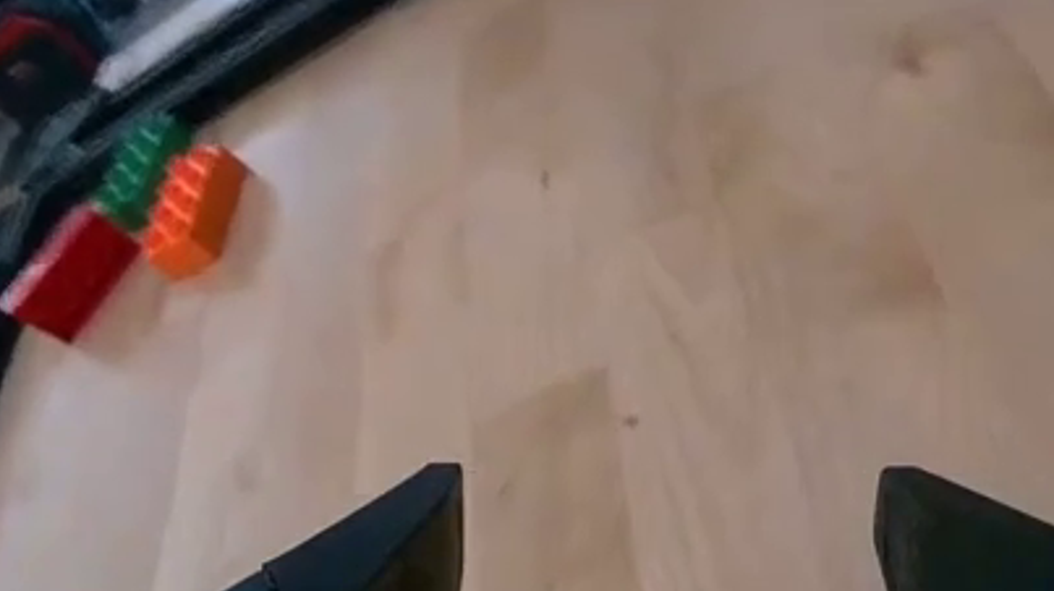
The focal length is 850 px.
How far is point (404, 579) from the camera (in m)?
0.081
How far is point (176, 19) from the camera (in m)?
0.588
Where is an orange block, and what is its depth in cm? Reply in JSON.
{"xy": [184, 241], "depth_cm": 39.2}
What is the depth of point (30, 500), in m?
0.375
